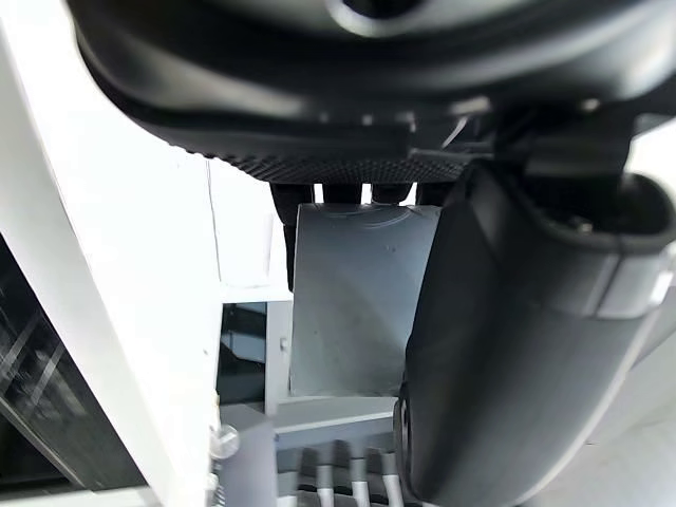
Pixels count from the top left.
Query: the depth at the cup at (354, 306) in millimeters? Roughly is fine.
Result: The camera is 97 millimetres from the cup at (354, 306).
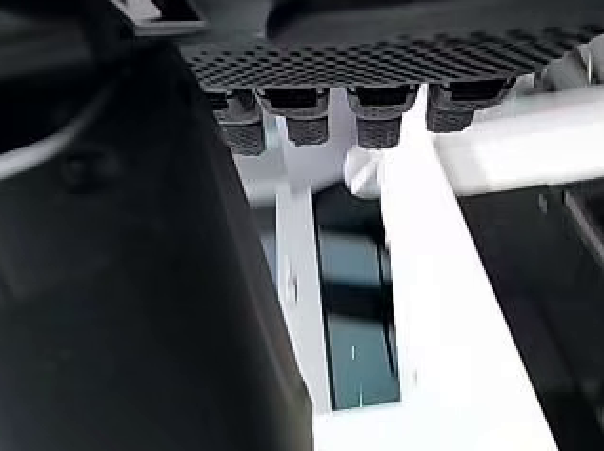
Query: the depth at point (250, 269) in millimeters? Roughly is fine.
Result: The camera is 66 millimetres from point (250, 269).
